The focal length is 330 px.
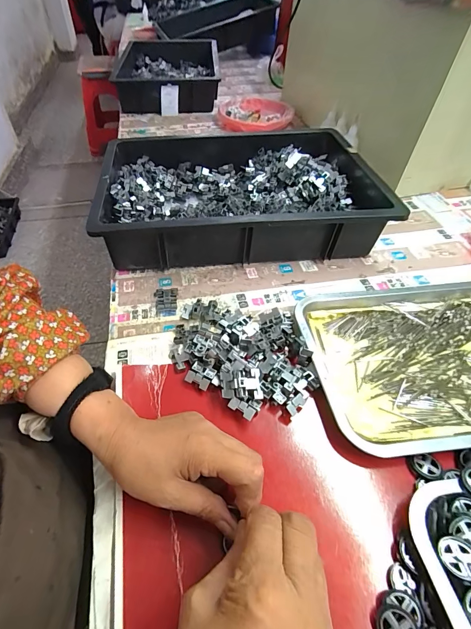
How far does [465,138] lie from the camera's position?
0.713m

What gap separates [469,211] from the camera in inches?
26.78

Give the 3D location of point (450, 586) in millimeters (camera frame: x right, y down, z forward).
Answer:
(156, 202, 271)

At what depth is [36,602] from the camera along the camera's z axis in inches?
8.80

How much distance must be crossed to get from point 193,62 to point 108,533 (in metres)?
1.541

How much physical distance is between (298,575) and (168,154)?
68.7 centimetres

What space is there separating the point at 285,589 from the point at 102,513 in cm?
18.1

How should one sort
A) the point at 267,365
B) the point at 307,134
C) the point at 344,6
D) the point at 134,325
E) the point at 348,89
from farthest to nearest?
the point at 348,89 > the point at 344,6 > the point at 307,134 > the point at 134,325 > the point at 267,365

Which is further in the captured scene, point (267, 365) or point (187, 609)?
point (267, 365)

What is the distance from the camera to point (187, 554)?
278 mm

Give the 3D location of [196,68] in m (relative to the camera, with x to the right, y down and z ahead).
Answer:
(-0.165, -0.946, 1.230)

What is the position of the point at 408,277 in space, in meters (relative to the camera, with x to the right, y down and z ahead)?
(0.257, -0.059, 0.542)

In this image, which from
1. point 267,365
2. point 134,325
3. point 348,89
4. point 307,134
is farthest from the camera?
point 348,89

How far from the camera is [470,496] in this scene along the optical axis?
1.020 feet

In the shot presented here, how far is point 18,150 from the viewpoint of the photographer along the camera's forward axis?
2.149 metres

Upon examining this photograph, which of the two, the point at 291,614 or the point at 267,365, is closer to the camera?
the point at 291,614

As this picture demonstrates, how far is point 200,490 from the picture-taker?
0.269 meters

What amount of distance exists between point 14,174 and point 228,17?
161.1 cm

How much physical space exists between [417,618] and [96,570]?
0.246 m

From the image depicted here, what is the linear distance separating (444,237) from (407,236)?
61 millimetres

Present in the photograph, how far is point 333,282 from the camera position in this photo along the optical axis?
1.714 ft

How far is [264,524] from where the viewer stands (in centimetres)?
21.2

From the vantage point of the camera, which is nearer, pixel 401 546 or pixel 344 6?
pixel 401 546
